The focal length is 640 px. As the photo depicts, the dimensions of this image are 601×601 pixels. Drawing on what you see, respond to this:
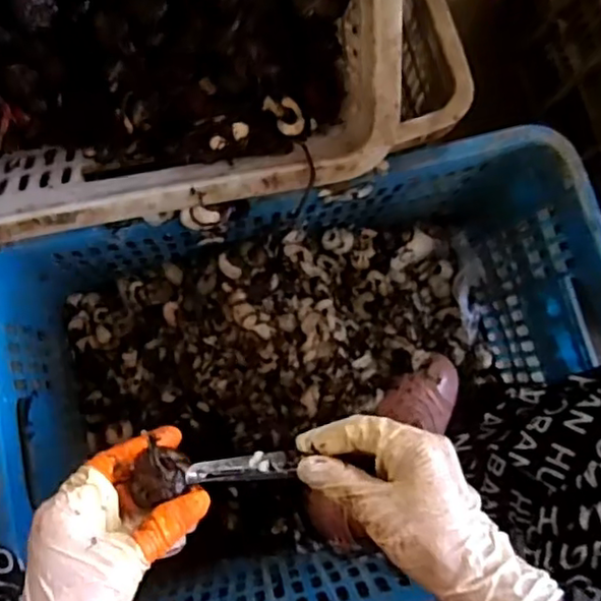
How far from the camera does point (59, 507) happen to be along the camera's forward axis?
0.360m

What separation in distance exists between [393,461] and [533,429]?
0.155 metres

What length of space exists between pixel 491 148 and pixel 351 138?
0.139 metres

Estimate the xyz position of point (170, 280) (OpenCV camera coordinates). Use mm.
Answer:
(-137, -22, 664)

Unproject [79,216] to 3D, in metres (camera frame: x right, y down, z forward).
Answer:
(-0.156, -0.060, 0.439)

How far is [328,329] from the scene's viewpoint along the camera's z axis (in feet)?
2.134

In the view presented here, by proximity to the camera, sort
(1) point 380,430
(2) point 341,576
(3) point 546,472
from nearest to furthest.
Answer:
(1) point 380,430 < (3) point 546,472 < (2) point 341,576

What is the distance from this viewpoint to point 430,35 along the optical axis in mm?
545

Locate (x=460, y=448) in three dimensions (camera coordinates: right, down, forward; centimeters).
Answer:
(12.4, 11.5, 52.7)

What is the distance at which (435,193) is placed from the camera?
2.114ft

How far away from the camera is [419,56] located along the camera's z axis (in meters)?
0.586

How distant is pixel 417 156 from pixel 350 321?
0.691 ft

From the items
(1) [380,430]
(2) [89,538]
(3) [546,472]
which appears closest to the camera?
(2) [89,538]

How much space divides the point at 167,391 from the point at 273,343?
0.432 ft

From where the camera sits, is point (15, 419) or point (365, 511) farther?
point (15, 419)

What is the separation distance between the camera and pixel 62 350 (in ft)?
2.165

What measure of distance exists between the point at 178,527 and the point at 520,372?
0.473 m

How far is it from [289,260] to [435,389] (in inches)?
8.56

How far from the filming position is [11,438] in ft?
1.590

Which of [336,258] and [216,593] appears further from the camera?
[336,258]

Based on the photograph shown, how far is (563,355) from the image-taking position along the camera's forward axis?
2.004ft

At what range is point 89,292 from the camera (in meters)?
0.700

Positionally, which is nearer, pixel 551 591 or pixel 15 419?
pixel 551 591
